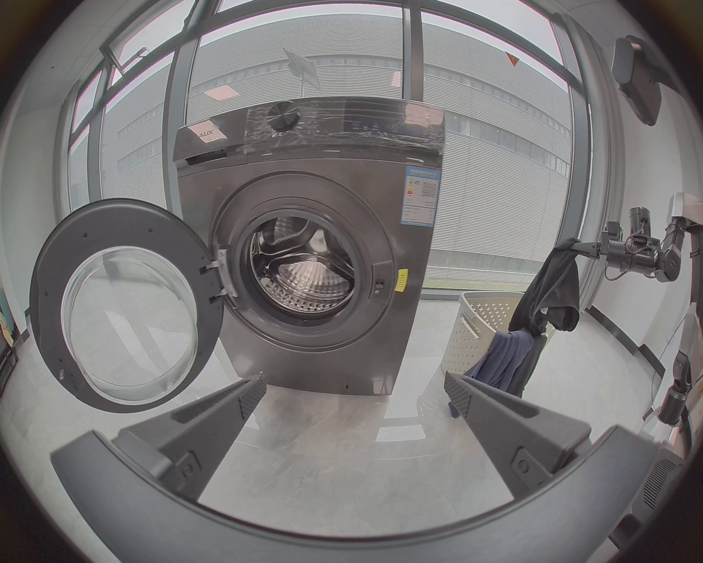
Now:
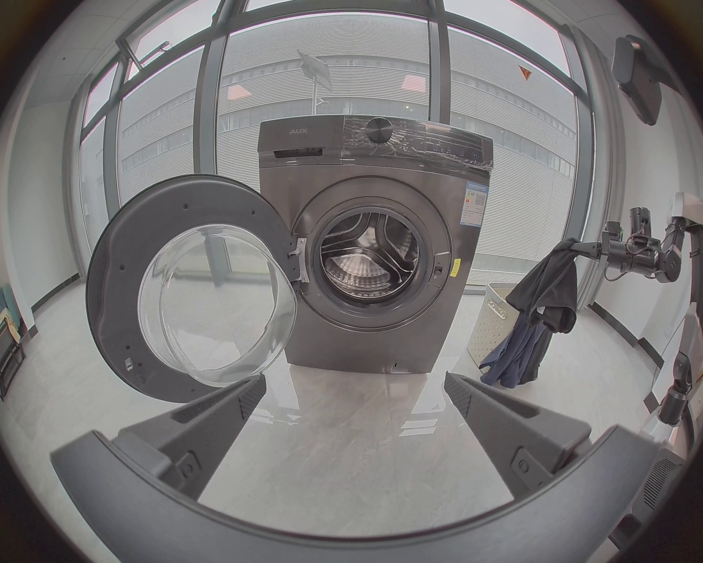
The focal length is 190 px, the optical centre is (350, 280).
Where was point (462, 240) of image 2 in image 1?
[411, 243]
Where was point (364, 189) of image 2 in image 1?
[276, 189]
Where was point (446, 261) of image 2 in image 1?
[389, 272]
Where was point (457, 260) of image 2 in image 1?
[402, 270]
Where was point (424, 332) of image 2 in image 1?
[374, 354]
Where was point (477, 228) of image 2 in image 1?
[427, 228]
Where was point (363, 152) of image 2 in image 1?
[268, 145]
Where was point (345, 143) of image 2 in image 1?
[247, 138]
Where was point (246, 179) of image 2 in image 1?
hidden
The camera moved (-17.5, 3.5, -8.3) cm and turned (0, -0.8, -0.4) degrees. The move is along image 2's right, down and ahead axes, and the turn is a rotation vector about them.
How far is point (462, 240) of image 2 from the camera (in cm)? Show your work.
In image 1: (411, 243)
Lens distortion: too large to triangulate
Depth ~ 45.7 cm
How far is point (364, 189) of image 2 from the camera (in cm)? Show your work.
In image 1: (276, 189)
Lens distortion: too large to triangulate
Depth ~ 43.0 cm
